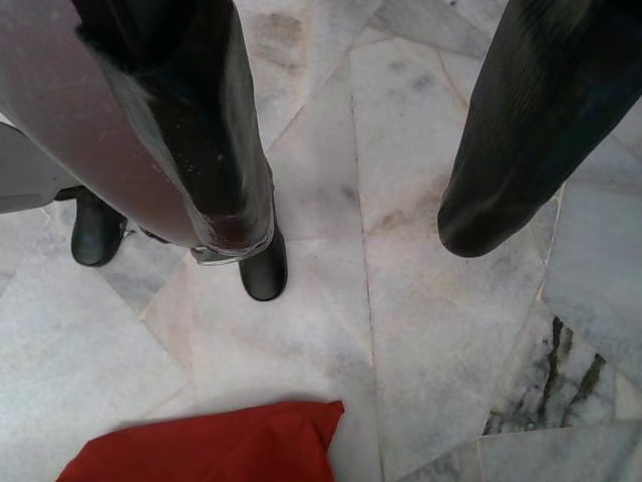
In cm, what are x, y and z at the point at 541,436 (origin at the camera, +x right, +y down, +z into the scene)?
(31.9, 27.8, 57.3)

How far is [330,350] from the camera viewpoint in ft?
1.91

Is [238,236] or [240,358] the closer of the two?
[238,236]

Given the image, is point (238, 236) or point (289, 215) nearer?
point (238, 236)

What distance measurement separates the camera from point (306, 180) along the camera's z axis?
609mm

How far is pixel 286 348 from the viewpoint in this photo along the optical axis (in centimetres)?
58.1

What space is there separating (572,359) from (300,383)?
0.41m

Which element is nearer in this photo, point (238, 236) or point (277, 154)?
point (238, 236)

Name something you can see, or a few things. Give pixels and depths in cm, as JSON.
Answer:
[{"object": "red pillow", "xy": [221, 452], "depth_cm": 47.8}]

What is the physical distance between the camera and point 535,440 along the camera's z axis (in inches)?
22.52

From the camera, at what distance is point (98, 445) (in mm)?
523

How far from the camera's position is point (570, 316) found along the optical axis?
1.944 ft

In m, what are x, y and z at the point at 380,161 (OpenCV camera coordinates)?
(0.088, -0.132, 0.611)

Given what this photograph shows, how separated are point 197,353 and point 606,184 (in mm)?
682

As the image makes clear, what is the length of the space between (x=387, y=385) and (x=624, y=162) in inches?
20.16

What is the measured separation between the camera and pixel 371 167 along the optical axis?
611mm

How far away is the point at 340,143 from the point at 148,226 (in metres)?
0.47

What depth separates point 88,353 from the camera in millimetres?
575
